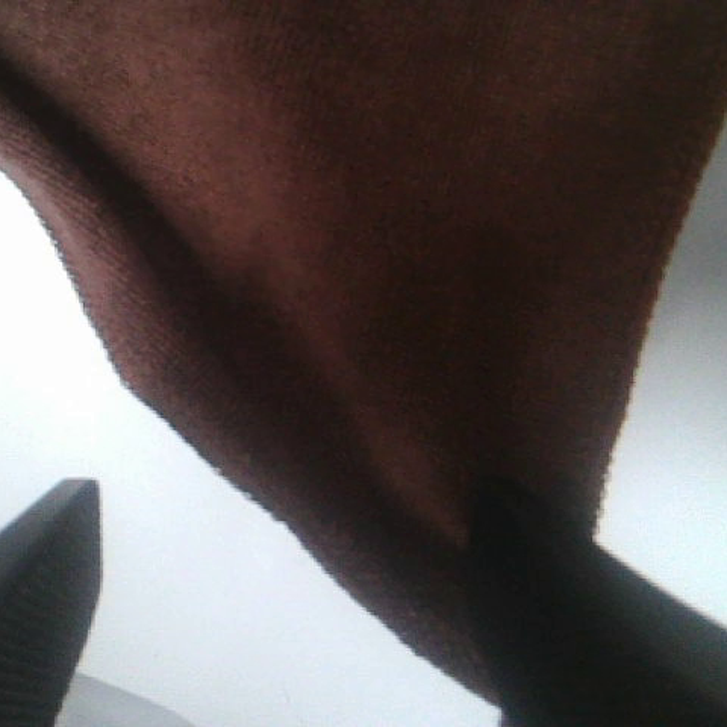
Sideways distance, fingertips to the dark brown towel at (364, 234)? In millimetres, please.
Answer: It's 13 mm to the right.
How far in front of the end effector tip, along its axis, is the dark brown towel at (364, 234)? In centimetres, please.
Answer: 1.8 cm from the fingertips.
